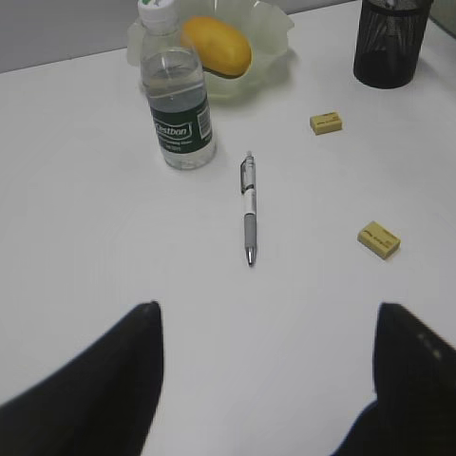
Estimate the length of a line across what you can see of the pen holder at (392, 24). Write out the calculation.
Real size ≈ 7.3 cm
Edges: (358, 37), (420, 46)
Size in pixels = √((420 − 358)² + (46 − 37)²) = 63 px
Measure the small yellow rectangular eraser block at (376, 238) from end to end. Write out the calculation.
Real size ≈ 3.3 cm
Edges: (364, 229), (394, 251)
Size in pixels = √((394 − 364)² + (251 − 229)²) = 37 px
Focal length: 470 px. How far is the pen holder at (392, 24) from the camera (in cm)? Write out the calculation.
Distance = focal length × real size ÷ size in pixels = 470 × 7.3 ÷ 63 = 54.5 cm
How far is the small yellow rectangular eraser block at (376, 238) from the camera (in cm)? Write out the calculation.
Distance = focal length × real size ÷ size in pixels = 470 × 3.3 ÷ 37 = 41.9 cm
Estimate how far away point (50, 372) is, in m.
0.365
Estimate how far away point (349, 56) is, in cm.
64.3
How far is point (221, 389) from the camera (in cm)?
35.1
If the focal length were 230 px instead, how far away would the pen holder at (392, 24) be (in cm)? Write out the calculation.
Distance = focal length × real size ÷ size in pixels = 230 × 7.3 ÷ 63 = 26.7 cm
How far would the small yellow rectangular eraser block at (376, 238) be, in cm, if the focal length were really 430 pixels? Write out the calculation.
Distance = focal length × real size ÷ size in pixels = 430 × 3.3 ÷ 37 = 38.4 cm
